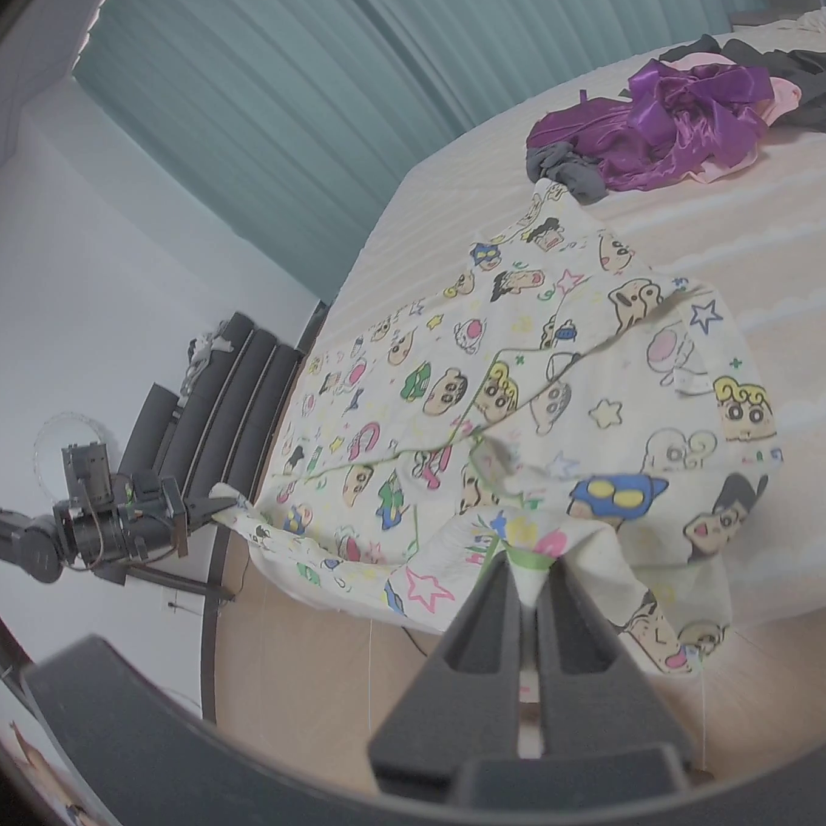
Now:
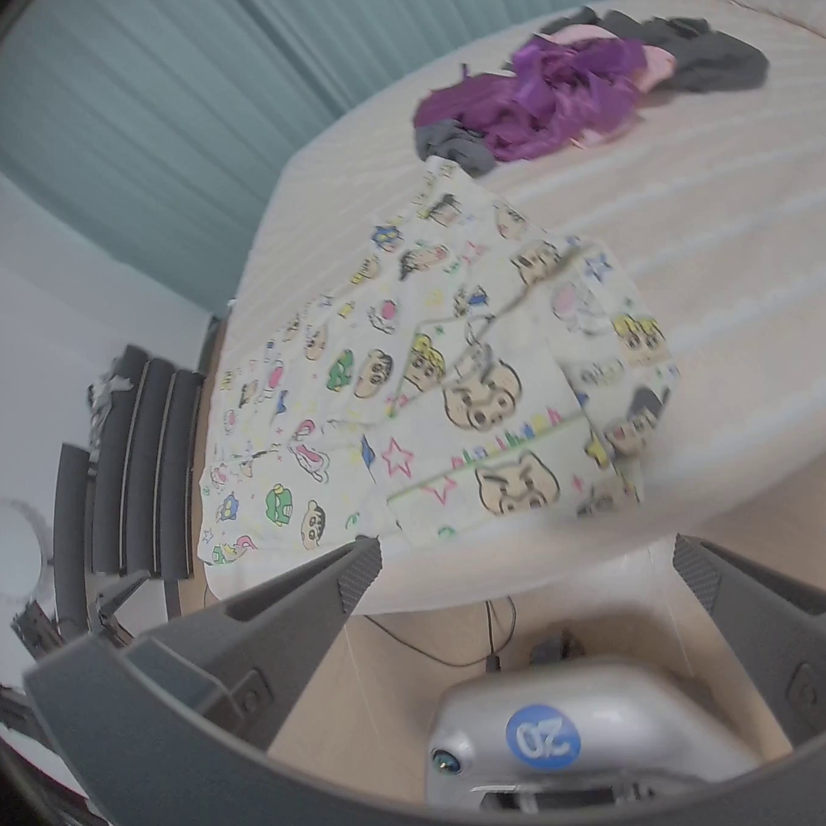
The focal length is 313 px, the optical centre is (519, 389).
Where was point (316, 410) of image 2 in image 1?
[385, 415]
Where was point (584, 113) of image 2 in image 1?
[705, 144]
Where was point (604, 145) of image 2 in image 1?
[723, 180]
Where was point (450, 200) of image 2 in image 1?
[553, 224]
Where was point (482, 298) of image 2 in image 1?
[571, 333]
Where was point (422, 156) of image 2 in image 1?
[533, 178]
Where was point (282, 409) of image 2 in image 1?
[354, 407]
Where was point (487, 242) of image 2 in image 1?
[586, 273]
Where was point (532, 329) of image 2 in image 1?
[620, 376]
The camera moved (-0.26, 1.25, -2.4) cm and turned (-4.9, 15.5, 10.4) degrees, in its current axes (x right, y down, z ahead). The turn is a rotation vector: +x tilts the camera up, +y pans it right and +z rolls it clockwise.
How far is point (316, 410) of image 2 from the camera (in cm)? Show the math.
In image 1: (385, 415)
Lens distortion: too large to triangulate
Estimated depth ≈ 31.1 cm
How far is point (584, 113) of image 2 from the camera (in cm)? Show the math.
In image 1: (705, 144)
Lens distortion: too large to triangulate
Estimated depth ≈ 28.3 cm
